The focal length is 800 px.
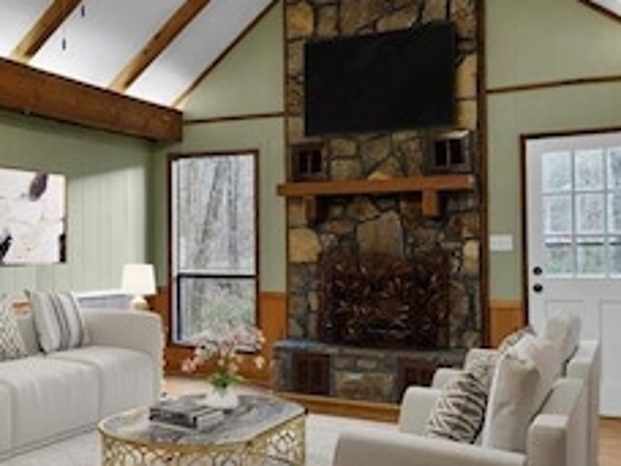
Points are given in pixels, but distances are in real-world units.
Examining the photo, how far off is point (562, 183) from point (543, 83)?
80 cm

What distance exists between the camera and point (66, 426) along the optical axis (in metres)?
4.92

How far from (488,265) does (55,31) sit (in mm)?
3881

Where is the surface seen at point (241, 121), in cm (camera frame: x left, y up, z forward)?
(71, 106, 767)

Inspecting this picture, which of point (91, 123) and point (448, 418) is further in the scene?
point (91, 123)

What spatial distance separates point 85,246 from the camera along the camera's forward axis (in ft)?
22.7

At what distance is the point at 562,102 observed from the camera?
22.0 feet

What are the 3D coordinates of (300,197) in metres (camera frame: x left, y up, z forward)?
(0.14, 0.31, 7.28)

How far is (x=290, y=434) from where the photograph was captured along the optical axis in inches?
176

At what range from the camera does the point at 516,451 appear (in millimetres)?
2750

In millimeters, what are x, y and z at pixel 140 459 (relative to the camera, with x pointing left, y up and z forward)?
(834, -1096, 3742)

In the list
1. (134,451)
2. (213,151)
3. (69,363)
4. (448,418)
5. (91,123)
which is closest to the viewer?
(448,418)

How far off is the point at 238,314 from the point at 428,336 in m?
1.88

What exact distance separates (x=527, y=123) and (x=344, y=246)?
1.74m

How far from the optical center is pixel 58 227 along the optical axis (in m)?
6.53

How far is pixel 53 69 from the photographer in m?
6.22

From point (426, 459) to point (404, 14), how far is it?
16.9ft

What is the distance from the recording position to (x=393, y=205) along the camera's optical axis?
7.09m

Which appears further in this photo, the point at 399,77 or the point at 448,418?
the point at 399,77

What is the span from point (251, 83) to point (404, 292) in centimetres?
245

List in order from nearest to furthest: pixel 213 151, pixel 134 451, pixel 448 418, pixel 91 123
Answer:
pixel 448 418 → pixel 134 451 → pixel 91 123 → pixel 213 151

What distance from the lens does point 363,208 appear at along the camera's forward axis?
23.6 feet

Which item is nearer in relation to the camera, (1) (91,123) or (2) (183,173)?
(1) (91,123)
